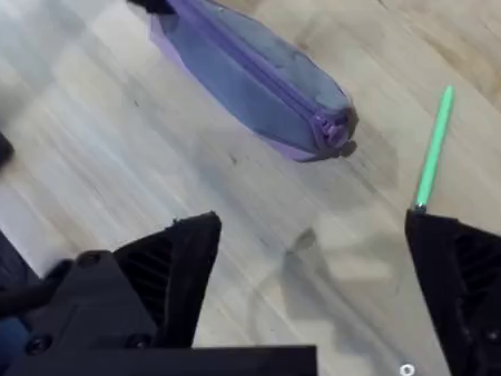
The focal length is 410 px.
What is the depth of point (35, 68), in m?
0.443
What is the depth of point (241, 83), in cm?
32.6
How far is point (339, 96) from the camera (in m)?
0.345
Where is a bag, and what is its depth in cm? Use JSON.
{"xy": [252, 71], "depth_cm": 31.1}
